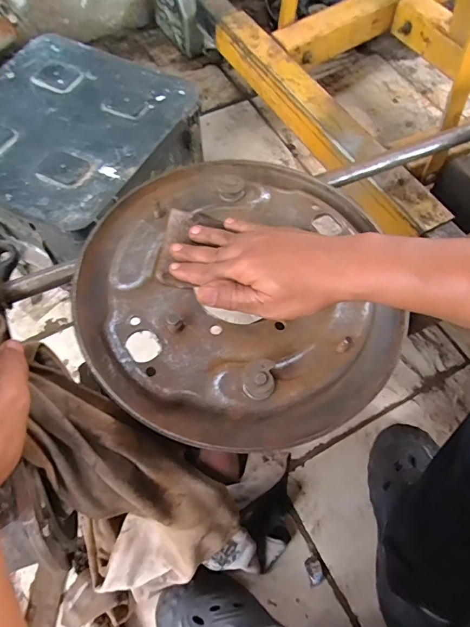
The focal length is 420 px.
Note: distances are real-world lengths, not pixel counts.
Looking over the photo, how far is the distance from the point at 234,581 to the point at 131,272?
1.508ft

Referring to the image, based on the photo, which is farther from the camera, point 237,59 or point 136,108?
point 237,59

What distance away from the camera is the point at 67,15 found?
3.381ft

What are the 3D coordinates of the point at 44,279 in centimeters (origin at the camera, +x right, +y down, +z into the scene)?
(-19.2, -3.4, 42.6)

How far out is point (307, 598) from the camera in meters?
0.581

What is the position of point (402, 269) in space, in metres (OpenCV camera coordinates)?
(0.121, -0.032, 0.307)

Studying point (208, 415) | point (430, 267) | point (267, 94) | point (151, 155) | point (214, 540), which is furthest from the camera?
point (267, 94)

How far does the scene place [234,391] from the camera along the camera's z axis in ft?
1.133

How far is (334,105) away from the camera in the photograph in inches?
31.61

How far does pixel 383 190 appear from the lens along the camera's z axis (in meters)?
0.717

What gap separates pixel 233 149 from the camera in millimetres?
1002

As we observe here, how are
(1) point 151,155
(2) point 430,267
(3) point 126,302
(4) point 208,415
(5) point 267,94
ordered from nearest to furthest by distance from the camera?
1. (2) point 430,267
2. (4) point 208,415
3. (3) point 126,302
4. (1) point 151,155
5. (5) point 267,94

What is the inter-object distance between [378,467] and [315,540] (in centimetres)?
14.0

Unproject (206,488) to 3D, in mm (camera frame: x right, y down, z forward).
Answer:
(-29, 176, 425)

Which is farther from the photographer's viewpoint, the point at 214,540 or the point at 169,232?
the point at 214,540

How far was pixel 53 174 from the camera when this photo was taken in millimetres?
650

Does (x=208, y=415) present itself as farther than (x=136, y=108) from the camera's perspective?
No

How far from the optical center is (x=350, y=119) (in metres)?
0.781

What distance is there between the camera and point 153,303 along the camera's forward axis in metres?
0.382

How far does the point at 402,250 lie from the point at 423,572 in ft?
1.263

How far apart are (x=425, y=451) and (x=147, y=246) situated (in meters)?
0.495

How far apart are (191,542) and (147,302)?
0.264 metres

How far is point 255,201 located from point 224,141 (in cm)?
64.4
